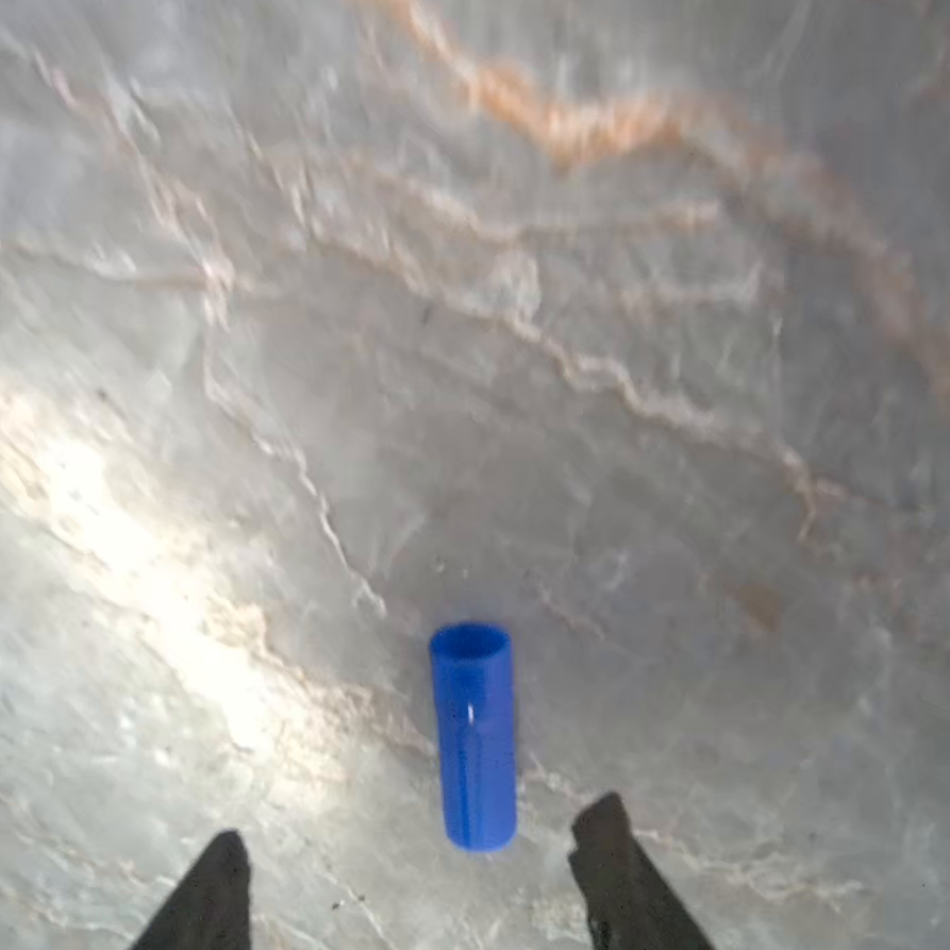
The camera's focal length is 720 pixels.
Tip to tip, the blue cap at (468, 649) measures about 0.038 metres.
Width-wise, the blue cap at (468, 649) comes in at 0.013 metres.
The distance from the camera to the blue cap at (468, 649) is 0.123 metres.
